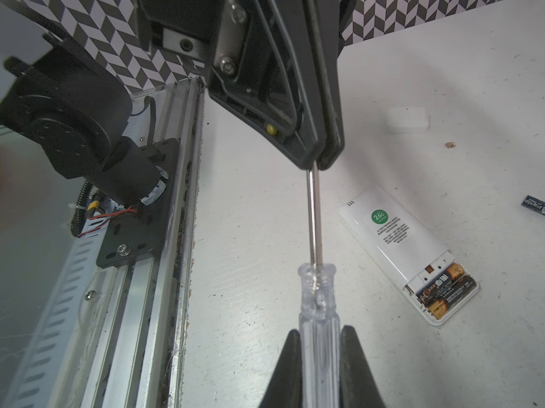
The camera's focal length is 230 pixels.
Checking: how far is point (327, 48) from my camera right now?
~91 mm
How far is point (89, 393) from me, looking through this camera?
~213 mm
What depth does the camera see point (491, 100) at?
~267 mm
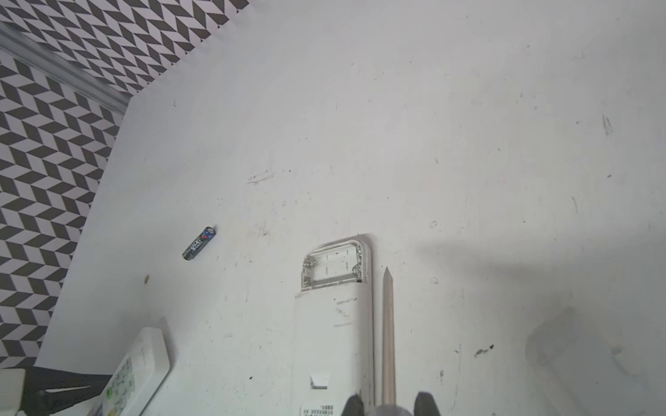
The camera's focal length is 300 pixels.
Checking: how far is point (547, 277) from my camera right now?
~120 mm
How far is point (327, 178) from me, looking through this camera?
~245 mm
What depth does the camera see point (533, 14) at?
~176 mm
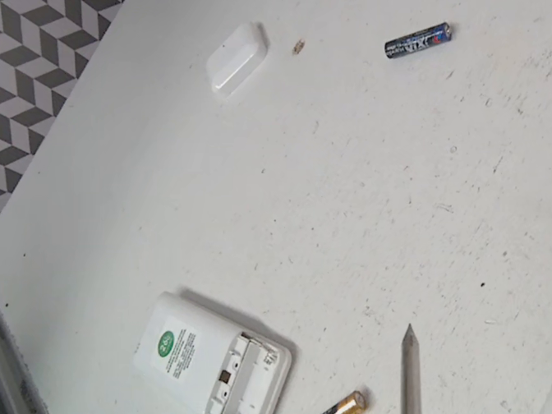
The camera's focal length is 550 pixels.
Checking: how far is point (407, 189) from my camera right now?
~293 mm
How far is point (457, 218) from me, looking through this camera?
~263 mm
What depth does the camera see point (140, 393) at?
~390 mm
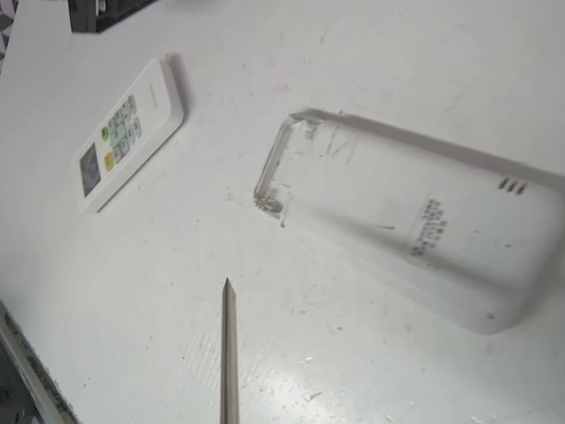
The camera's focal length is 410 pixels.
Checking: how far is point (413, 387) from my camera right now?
~175 mm
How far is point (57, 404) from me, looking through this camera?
~331 mm
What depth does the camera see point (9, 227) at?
~436 mm
